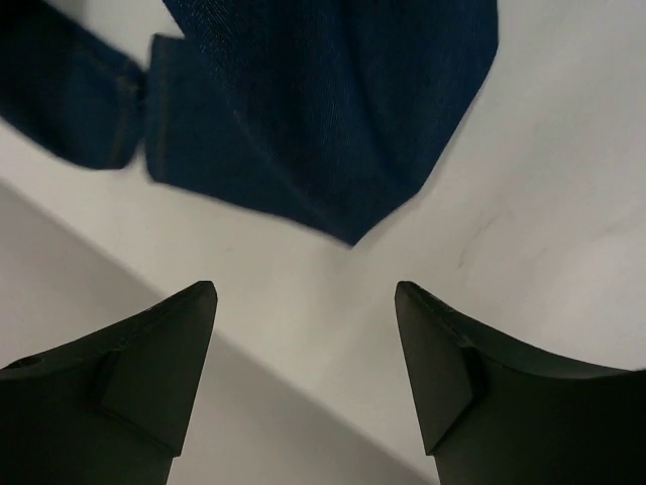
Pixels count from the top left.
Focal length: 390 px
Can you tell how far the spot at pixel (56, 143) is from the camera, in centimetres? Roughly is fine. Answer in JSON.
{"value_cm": 31}
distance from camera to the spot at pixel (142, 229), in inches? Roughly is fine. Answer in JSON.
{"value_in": 14}
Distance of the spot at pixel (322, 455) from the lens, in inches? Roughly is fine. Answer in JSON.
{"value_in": 15}
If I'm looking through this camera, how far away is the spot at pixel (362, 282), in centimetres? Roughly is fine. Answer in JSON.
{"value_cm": 27}
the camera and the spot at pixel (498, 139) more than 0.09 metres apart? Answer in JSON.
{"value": true}
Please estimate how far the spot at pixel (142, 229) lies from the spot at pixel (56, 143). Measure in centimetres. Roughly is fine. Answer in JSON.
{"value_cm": 9}
